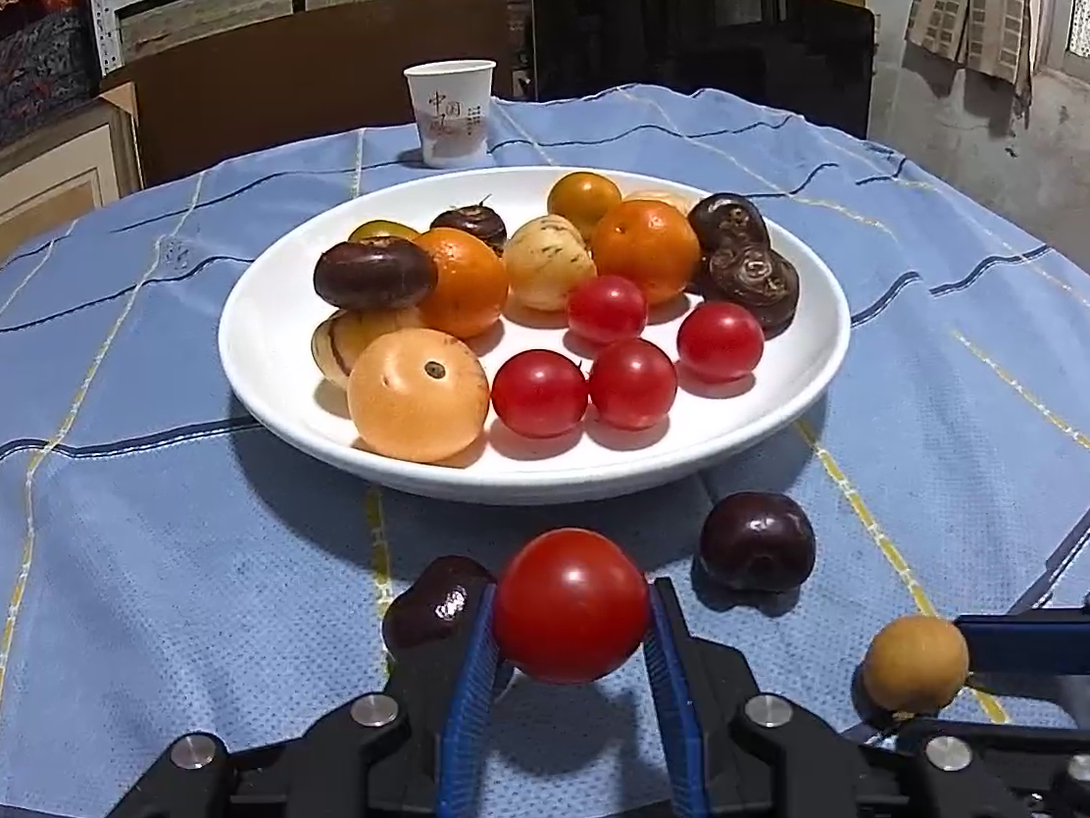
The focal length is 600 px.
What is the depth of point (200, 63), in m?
0.872
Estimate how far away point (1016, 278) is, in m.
0.321
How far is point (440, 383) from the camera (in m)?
0.173
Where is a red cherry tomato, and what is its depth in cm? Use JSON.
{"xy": [569, 615], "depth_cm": 10.4}
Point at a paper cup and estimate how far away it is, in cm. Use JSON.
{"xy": [449, 92], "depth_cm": 39.5}
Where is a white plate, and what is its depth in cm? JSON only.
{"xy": [274, 309], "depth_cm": 23.2}
